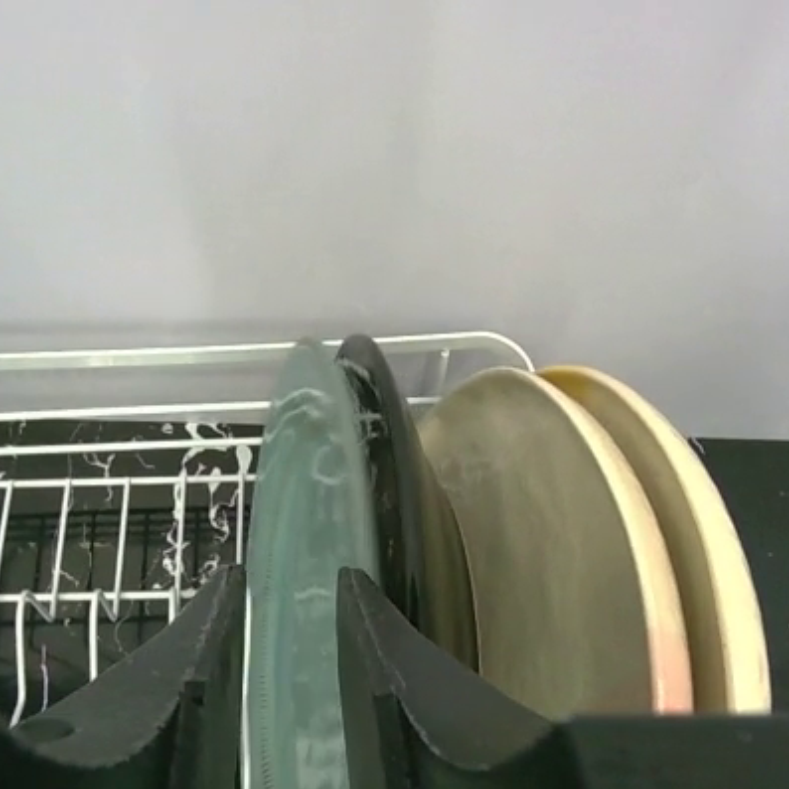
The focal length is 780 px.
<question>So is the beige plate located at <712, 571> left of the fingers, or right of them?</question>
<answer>right</answer>
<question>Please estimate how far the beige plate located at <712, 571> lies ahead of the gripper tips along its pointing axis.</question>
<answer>1.8 cm</answer>
